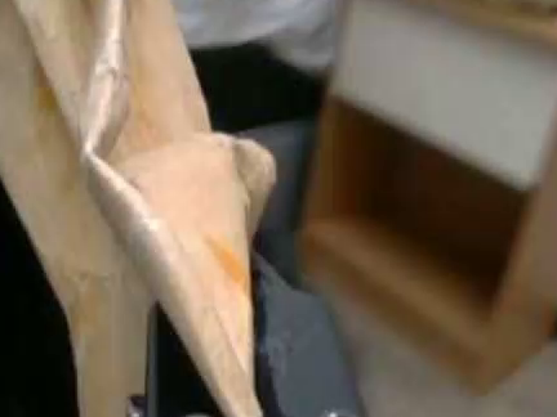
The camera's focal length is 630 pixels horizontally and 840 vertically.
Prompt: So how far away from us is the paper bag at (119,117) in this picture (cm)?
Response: Estimated at 12.4 centimeters.

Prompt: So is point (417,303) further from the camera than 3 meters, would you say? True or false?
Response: False

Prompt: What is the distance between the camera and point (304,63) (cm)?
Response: It's roughly 122.4 centimeters from the lens.

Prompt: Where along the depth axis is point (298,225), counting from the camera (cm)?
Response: Roughly 138.0 centimeters from the viewpoint.

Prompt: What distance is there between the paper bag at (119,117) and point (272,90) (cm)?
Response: approx 112.3 centimeters

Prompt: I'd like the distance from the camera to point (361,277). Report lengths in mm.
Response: Maybe 1206 millimeters.

